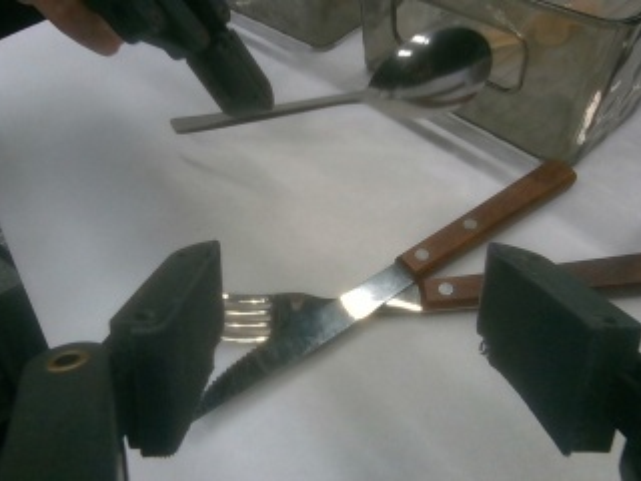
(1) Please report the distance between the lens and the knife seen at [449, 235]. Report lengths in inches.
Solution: 7.7 inches
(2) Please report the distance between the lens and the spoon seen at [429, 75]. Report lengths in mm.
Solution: 196 millimetres
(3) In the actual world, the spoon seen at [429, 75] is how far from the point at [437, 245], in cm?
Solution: 7.6 centimetres
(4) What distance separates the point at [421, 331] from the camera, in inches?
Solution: 7.1 inches
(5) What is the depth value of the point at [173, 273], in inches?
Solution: 3.3 inches
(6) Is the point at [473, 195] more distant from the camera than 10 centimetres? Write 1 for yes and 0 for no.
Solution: 1
